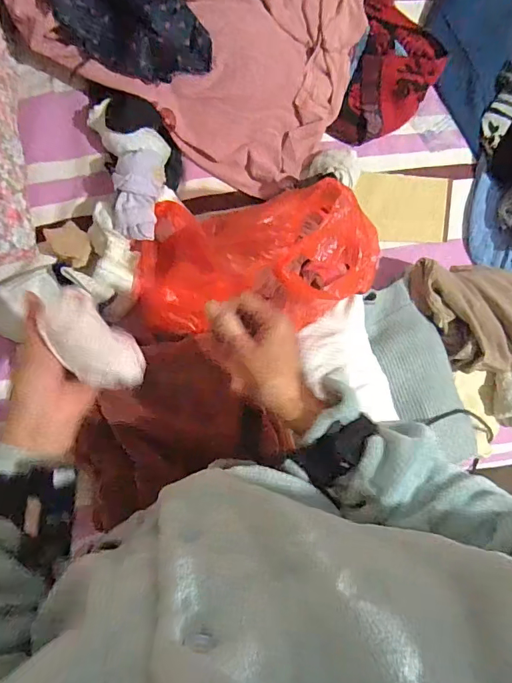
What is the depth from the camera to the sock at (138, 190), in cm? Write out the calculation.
Opposite edges: (139, 149), (139, 241)
Physical span across the line of sight ≈ 11.5 cm
Span in pixels = 241 - 149 = 92 px
Focal length ≈ 450 px
Distance from the camera = focal length · physical span / span in pixels = 450 · 11.5 / 92 = 56.2 cm
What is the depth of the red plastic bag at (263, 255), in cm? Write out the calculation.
Opposite edges: (135, 280), (379, 241)
Physical span across the line of sight ≈ 30.8 cm
Span in pixels = √((379 - 135)² + (280 - 241)²) = 247 px
Distance from the camera = focal length · physical span / span in pixels = 450 · 30.8 / 247 = 56.1 cm
